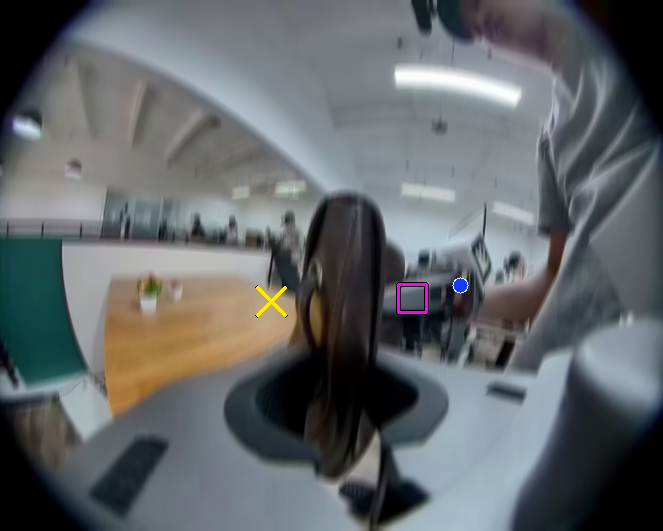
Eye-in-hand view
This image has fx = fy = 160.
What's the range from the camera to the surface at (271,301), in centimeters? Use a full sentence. Along the camera's viewing axis, the surface at (271,301) is 89.1 cm out.
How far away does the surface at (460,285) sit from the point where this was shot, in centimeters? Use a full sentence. The surface at (460,285) lies at roughly 15.4 cm from the camera.
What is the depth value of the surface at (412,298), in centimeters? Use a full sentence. The surface at (412,298) appears at a camera distance of 14.1 cm.
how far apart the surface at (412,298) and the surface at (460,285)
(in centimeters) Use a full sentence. In the real scene, the surface at (412,298) and the surface at (460,285) are separated by 7.5 cm, point to point.
